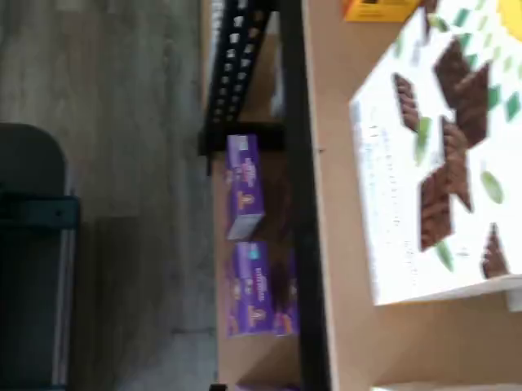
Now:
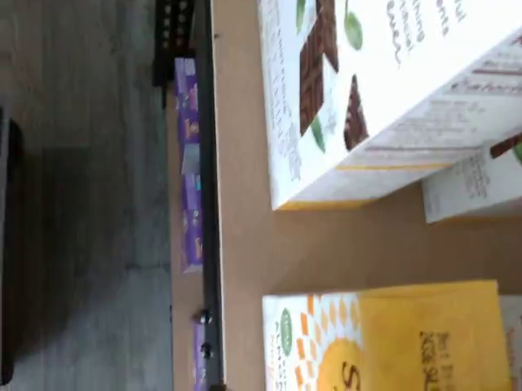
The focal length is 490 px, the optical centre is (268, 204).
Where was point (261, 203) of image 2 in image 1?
[365, 299]
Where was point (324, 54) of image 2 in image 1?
[454, 194]
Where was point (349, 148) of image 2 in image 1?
[487, 277]
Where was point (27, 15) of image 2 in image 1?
[83, 93]
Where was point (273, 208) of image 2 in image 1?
[374, 304]
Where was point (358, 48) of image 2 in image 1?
[499, 202]
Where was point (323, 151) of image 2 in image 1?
[450, 271]
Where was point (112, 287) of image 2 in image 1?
[159, 351]
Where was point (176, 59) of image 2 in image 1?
[230, 136]
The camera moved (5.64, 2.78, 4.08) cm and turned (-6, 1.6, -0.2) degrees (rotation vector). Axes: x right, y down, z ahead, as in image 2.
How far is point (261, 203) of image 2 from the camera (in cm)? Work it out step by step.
In image 1: (365, 299)
Lens distortion: small
With the camera's turn undone = (365, 299) rotated by (6, -1.6, 0.2) degrees = (349, 247)
Parallax in x = 349 − 261 = 88 px
Pixels from centre = 349 − 268 = 81 px
Depth = (focal length × move right − pixels from centre × move ahead) / parallax = (490 × 5.64 − 81 × 4.08) / 88 = (2763.6 − 330.48) / 88 = 2433.12 / 88 = 27.6 cm
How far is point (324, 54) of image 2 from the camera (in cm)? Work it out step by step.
In image 1: (454, 194)
Lens distortion: small
With the camera's turn undone = (454, 194) rotated by (6, -1.6, 0.2) degrees = (440, 143)
Parallax in x = 440 − 324 = 116 px
Pixels from centre = 440 − 268 = 172 px
Depth = (focal length × move right − pixels from centre × move ahead) / parallax = (490 × 5.64 − 172 × 4.08) / 116 = (2763.6 − 701.76) / 116 = 2061.84 / 116 = 17.8 cm
